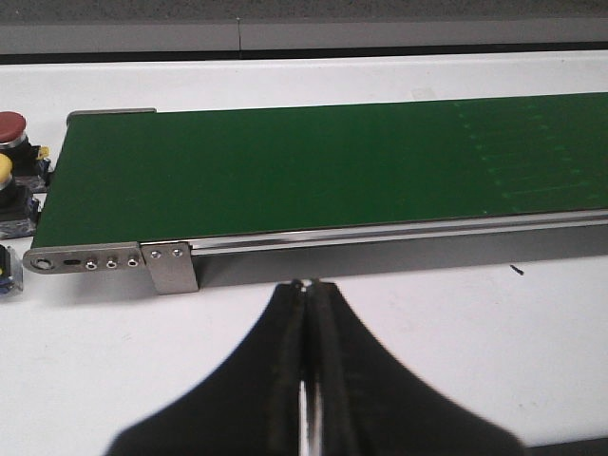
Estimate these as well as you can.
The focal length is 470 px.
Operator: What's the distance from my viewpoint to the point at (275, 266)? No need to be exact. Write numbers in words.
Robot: seventeen inches
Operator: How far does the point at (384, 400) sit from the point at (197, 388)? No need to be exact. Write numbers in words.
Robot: one inch
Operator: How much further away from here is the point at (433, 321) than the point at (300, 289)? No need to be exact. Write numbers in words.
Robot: eleven inches
